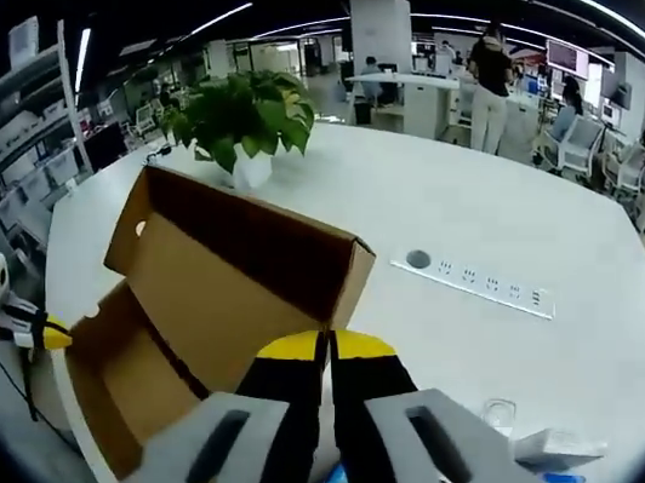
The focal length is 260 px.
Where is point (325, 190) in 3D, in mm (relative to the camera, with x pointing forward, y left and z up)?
(567, -7, 114)

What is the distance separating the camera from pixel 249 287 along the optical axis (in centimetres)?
18.1

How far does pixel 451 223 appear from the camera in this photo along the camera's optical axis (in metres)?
0.442

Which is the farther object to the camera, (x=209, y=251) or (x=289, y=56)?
(x=289, y=56)

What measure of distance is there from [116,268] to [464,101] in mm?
2955

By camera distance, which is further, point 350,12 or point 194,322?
point 350,12

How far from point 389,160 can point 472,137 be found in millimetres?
2080

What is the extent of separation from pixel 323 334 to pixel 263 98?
1.671ft

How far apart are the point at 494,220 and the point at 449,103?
2880 millimetres

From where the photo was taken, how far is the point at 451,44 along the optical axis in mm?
4110

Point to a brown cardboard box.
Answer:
[119, 394]

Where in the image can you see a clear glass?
[497, 415]

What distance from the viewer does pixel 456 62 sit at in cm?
372.8

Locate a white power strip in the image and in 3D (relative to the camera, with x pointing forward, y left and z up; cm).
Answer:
(477, 282), at (33.3, -23.2, -6.7)

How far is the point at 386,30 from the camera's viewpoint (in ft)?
12.162

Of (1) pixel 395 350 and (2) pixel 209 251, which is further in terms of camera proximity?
(1) pixel 395 350

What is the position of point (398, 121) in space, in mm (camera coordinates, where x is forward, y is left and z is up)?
(3477, -1162, 1820)

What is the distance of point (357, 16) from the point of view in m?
3.732

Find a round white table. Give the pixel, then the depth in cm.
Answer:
[543,224], 40.1 cm

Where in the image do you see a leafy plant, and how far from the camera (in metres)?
(240,115), 0.458 metres

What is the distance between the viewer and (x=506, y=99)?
165.6cm

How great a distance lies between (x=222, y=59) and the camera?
193.08 inches
